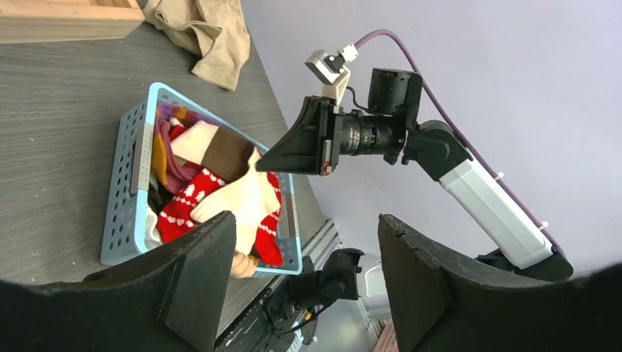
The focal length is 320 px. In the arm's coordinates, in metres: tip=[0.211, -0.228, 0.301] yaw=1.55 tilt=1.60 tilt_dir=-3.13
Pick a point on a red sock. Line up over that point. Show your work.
Red sock: pixel (175, 224)
Where the gripper would land: (13, 323)
Error right in the picture ≈ 0.067 m
Error up in the picture ≈ 0.110 m
Picture right, in the arm's axes = (cos(yaw), sin(yaw)) = (cos(1.55), sin(1.55)) = (0.021, 1.000)
Picture up, in the arm's axes = (-sin(yaw), cos(yaw)) = (-1.000, 0.021)
Move = error right · picture right + error up · picture up = 0.067 · (0.021, 1.000) + 0.110 · (-1.000, 0.021) = (-0.109, 0.069) m
Goal = tip + move = (0.211, -0.228) + (-0.109, 0.069) = (0.102, -0.159) m
Distance to move = √((-0.109)² + 0.069²) = 0.129 m
Lined up before the move (within 0.02 m)? 0.129 ≥ 0.02, so no
